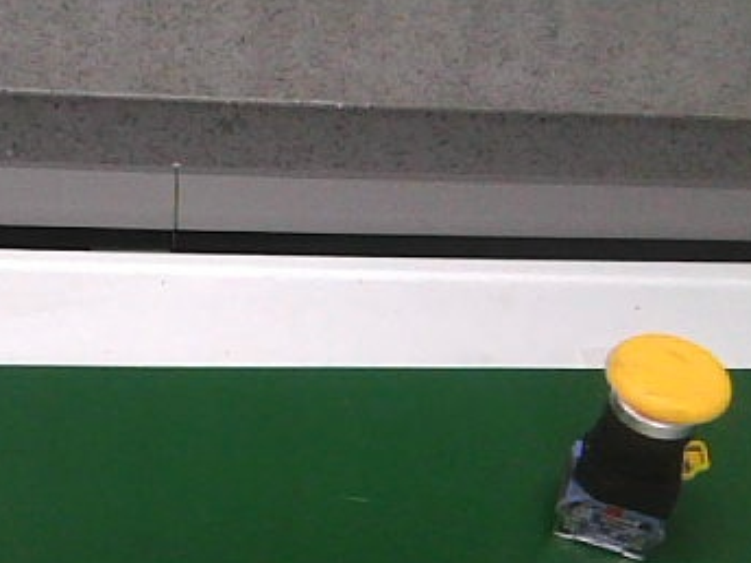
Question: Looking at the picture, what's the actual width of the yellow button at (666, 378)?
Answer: 0.038 meters

